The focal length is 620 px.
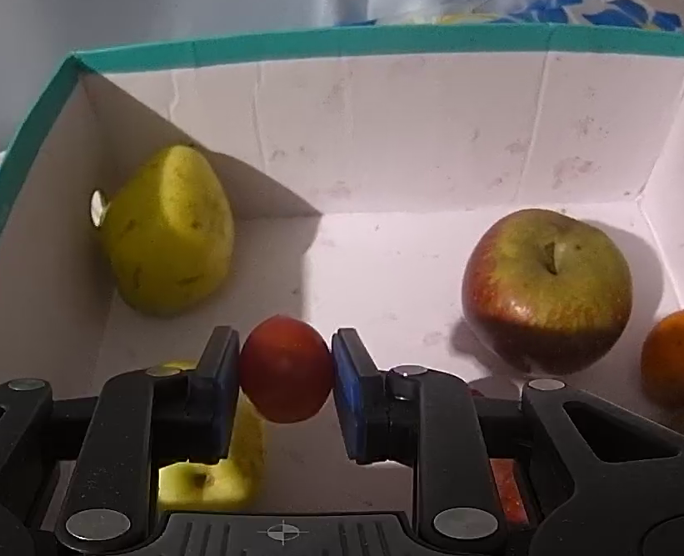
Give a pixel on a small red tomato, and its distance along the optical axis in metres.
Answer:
[286, 370], 0.132 metres

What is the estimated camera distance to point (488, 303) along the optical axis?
9.12 inches

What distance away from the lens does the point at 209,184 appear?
0.261m

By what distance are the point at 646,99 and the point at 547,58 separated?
0.200 ft

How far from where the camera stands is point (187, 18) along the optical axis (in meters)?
0.375

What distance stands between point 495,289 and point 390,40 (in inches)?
4.25

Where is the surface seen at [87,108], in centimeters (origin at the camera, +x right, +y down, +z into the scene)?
(-11.2, -7.3, 25.1)

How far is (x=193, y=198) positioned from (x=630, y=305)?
0.183m

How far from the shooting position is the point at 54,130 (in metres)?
0.227

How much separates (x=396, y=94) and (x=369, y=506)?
17.1 centimetres

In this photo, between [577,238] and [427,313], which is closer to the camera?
[577,238]

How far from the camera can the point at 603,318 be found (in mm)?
220

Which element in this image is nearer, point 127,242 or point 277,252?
point 127,242

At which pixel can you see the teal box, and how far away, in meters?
(386, 45), 0.242 meters

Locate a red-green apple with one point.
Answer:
(547,288)

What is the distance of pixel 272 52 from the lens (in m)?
0.241

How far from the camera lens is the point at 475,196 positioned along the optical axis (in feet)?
1.029

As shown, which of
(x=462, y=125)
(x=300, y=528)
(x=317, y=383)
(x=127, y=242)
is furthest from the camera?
(x=462, y=125)

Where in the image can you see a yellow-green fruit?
(209, 481)

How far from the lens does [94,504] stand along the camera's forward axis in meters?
0.066

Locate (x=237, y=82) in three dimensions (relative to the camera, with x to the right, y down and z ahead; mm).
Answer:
(-44, -82, 250)

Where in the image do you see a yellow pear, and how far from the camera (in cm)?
(168,239), 24.5 cm
